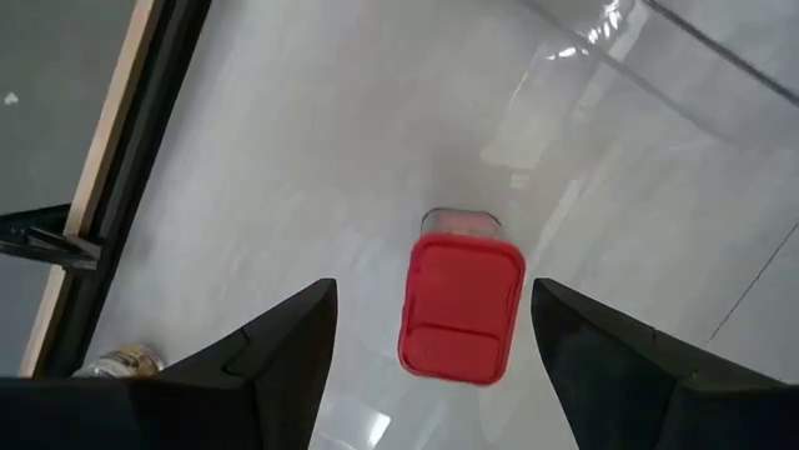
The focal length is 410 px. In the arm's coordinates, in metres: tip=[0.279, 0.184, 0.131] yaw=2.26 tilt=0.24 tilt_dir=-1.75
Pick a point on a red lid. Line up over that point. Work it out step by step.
Red lid: pixel (462, 306)
Where the gripper would land: (449, 254)
Error right in the picture ~ 0.005 m
Error up in the picture ~ -0.022 m
Picture right, in the arm's axes = (cos(yaw), sin(yaw)) = (cos(2.26), sin(2.26)) = (-0.636, 0.772)
Picture up, in the arm's axes = (-sin(yaw), cos(yaw)) = (-0.772, -0.636)
Move = error right * picture right + error up * picture up = 0.005 * (-0.636, 0.772) + (-0.022) * (-0.772, -0.636) = (0.014, 0.018) m
New position = tip + move = (0.279, 0.184) + (0.014, 0.018) = (0.293, 0.202) m
Distance to move = sqrt(0.014**2 + 0.018**2) = 0.023 m
Lined up before moving (within 0.02 m)? 0.023 >= 0.02, so no
